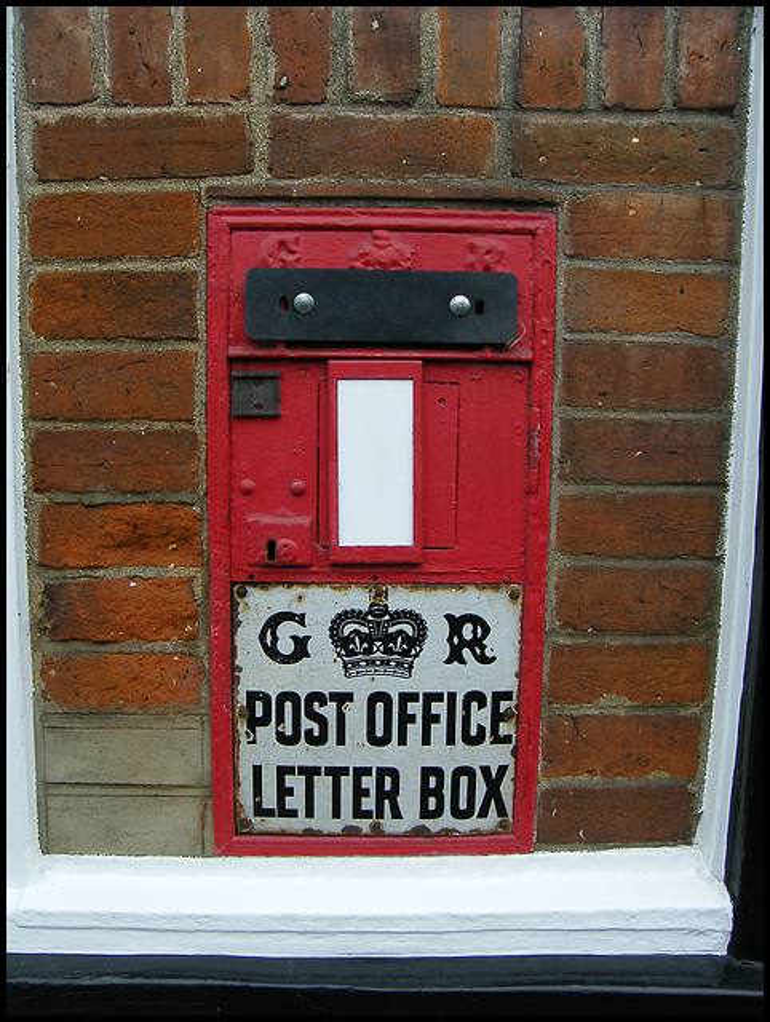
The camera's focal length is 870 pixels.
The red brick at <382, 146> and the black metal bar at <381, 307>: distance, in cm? About 15.8 centimeters apart.
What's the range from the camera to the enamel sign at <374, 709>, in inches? About 35.5 inches from the camera.
